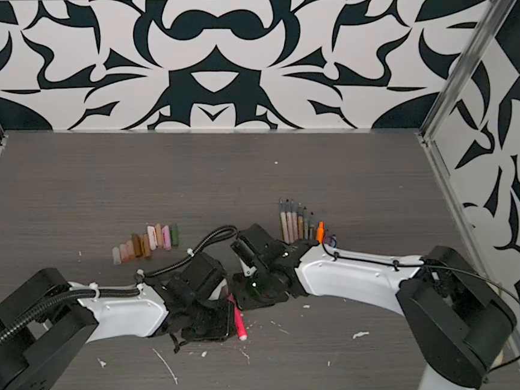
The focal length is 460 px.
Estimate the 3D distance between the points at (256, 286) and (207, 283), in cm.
10.7
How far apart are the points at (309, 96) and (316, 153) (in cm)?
15.3
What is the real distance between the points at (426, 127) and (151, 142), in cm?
75.5
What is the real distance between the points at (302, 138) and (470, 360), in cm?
84.9
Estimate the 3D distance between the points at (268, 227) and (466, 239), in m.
0.479
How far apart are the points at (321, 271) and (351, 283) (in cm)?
4.7
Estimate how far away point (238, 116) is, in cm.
124.9
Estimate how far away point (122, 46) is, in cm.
108.0
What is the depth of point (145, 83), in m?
1.159
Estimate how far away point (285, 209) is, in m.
1.066
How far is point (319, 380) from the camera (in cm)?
83.0
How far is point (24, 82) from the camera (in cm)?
114.9
